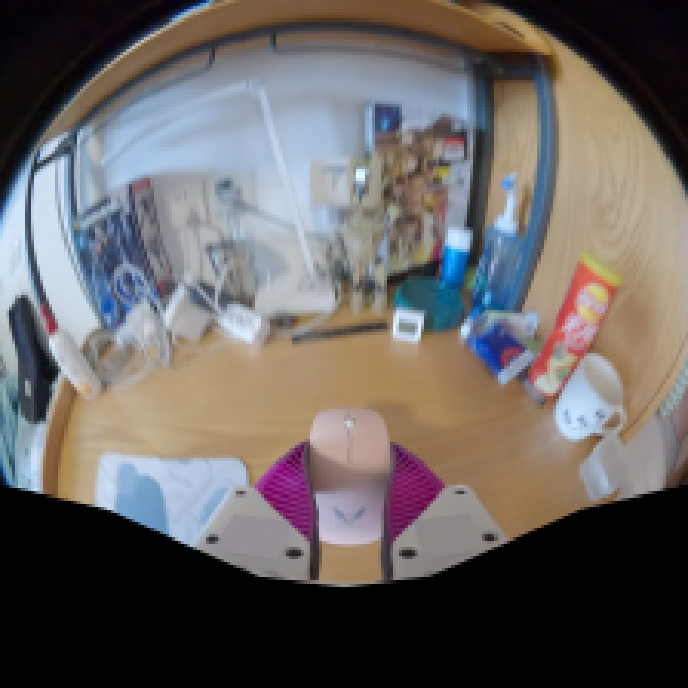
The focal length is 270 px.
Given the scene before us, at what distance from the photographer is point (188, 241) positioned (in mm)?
448

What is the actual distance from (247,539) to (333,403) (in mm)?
269

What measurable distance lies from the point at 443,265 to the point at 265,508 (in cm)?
51.2

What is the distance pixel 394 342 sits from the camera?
0.415 m

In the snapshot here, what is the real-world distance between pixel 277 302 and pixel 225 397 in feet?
0.650

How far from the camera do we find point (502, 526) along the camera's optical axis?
0.644ft

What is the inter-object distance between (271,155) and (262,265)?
0.223 meters

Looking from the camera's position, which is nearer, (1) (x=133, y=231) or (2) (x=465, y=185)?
(1) (x=133, y=231)

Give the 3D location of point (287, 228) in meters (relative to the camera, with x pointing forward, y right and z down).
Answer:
(0.483, -0.112, -0.223)

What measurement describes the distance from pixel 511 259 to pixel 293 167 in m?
0.422

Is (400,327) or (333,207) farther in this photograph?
(333,207)

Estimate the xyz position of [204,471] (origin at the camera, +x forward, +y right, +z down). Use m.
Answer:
(0.257, -0.165, 0.151)

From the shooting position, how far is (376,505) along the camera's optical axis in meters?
0.129

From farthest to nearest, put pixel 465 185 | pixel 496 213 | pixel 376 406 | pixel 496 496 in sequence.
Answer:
pixel 496 213 > pixel 465 185 > pixel 376 406 > pixel 496 496

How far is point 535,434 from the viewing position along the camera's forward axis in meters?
0.274

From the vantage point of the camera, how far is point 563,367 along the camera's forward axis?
273 mm

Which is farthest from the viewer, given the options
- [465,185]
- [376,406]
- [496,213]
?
[496,213]

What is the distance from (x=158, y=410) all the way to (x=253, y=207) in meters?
0.391

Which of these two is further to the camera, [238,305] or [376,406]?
[238,305]

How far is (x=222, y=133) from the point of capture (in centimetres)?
32.9

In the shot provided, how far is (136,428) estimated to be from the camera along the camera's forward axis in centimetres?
29.1

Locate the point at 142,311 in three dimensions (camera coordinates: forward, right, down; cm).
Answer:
(40.4, -38.7, -6.0)

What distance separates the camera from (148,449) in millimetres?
269
